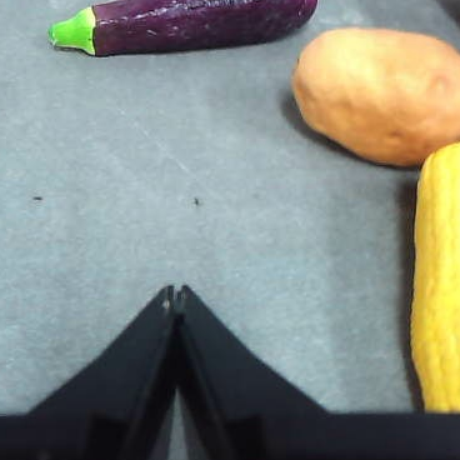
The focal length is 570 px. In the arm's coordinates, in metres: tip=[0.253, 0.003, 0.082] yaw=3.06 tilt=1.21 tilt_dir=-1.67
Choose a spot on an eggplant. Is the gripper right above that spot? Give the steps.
Eggplant: at (191, 11)
Spot straight below the gripper: (163, 452)
Gap right in the image ~ 0.012 m
Gap up in the image ~ 0.245 m
Image right, in the arm's axes = (cos(yaw), sin(yaw)) = (cos(3.06), sin(3.06)) = (-0.997, 0.082)
Image up, in the arm's axes = (-sin(yaw), cos(yaw)) = (-0.082, -0.997)
Move = gap right * image right + gap up * image up = 0.012 * (-0.997, 0.082) + 0.245 * (-0.082, -0.997) = (-0.032, -0.243) m
Target = tip + move = (0.253, 0.003) + (-0.032, -0.243) = (0.221, -0.240) m
Length of the move = sqrt((-0.032)**2 + (-0.243)**2) = 0.245 m
Lined up (within 0.02 m)? 0.245 >= 0.02, so no
